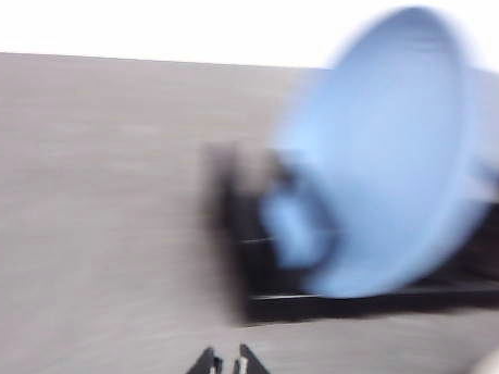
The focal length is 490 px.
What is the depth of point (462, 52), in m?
0.29
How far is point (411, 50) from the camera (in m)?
0.34
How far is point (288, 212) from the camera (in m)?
0.41
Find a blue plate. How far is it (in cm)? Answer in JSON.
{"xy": [381, 140], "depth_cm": 35.6}
